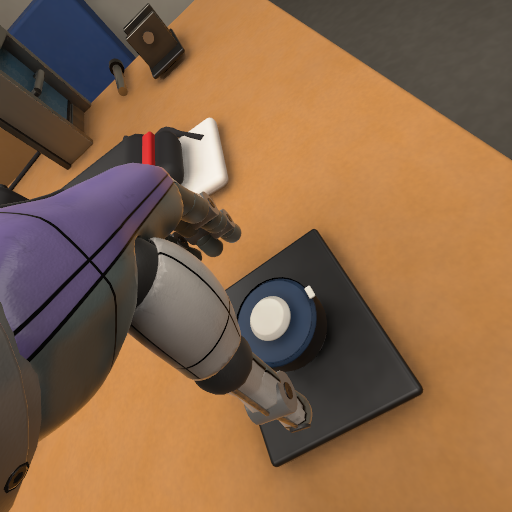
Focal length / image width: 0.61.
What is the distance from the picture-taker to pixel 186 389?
0.34m

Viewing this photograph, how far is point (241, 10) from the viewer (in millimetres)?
652

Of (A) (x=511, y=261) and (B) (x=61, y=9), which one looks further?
(B) (x=61, y=9)

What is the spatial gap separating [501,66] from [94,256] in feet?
4.92

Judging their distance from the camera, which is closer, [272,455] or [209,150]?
[272,455]

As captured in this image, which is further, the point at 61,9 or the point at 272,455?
the point at 61,9

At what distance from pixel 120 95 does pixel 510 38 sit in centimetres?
132.4

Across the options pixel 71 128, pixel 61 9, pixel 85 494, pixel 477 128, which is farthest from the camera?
pixel 61 9

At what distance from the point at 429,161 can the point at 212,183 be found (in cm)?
25.8

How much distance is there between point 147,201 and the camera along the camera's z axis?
4.01 inches

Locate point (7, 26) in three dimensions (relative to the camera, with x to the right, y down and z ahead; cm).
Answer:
(-156.1, -144.2, 201.0)

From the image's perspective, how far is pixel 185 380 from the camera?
0.34 meters

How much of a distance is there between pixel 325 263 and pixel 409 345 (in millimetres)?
96

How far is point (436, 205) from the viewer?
11.12 inches

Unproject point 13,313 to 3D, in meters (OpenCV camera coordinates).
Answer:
(-0.040, 0.009, 0.052)

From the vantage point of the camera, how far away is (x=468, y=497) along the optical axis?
19.8 centimetres

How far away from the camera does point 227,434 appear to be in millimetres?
295

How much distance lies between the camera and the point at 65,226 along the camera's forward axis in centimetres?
6.8

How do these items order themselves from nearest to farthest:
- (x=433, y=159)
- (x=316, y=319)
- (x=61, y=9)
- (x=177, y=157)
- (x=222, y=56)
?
(x=316, y=319), (x=433, y=159), (x=177, y=157), (x=222, y=56), (x=61, y=9)

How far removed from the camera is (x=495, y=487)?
0.635ft

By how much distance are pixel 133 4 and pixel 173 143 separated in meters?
2.36

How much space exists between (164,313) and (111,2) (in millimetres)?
2770

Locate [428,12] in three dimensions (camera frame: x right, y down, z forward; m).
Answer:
(0.742, -1.047, 1.375)
